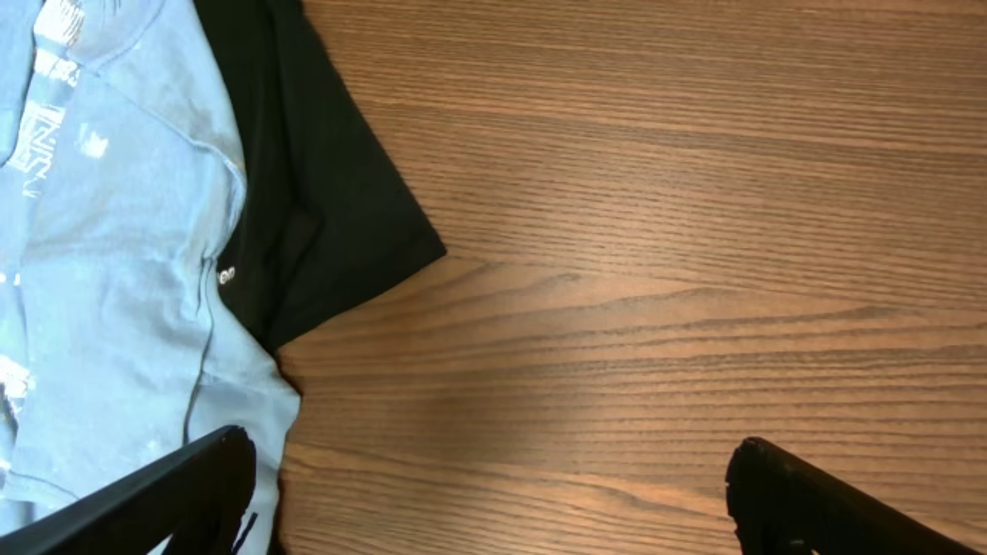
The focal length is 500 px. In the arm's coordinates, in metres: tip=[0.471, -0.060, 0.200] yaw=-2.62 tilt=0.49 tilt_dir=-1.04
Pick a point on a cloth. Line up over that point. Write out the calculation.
Cloth: at (333, 239)
Where the gripper would land: (496, 347)
Gap right in the picture ~ -0.097 m
Gap up in the picture ~ 0.064 m
Picture right, in the arm's axes = (cos(yaw), sin(yaw)) = (cos(-2.62), sin(-2.62)) = (-0.867, -0.498)
Picture up, in the arm's axes = (-sin(yaw), cos(yaw)) = (0.498, -0.867)
Move = gap right * picture right + gap up * picture up = -0.097 * (-0.867, -0.498) + 0.064 * (0.498, -0.867) = (0.116, -0.007) m
Target = tip + move = (0.471, -0.060) + (0.116, -0.007) = (0.587, -0.067) m
Distance to move = sqrt(0.116**2 + (-0.007)**2) = 0.116 m
Lined up before the move (within 0.02 m)? 0.116 >= 0.02, so no
